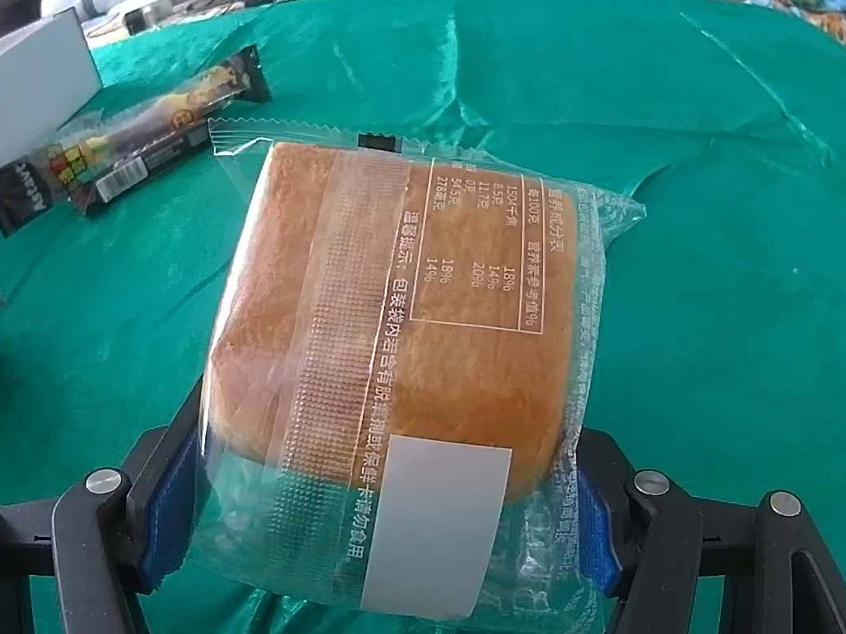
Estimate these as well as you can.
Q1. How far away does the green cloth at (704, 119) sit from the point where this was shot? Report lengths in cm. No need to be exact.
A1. 25 cm.

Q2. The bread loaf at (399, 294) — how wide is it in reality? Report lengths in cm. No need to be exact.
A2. 6 cm.

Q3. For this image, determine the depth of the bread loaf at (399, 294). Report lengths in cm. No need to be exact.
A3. 9 cm.

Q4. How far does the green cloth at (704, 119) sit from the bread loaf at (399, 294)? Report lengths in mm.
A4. 277 mm.

